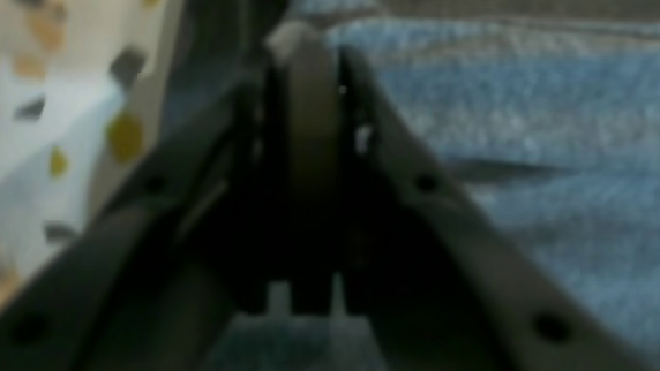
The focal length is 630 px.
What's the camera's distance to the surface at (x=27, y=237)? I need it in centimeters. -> 18.1 cm or so.
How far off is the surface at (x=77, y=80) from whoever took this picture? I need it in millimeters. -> The depth is 172 mm.
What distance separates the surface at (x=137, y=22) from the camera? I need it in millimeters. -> 170 mm, roughly.
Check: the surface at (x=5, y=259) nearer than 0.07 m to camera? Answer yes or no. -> No.
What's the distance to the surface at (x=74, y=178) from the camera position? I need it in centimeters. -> The depth is 17.9 cm.
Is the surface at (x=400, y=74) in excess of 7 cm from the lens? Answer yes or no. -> Yes.
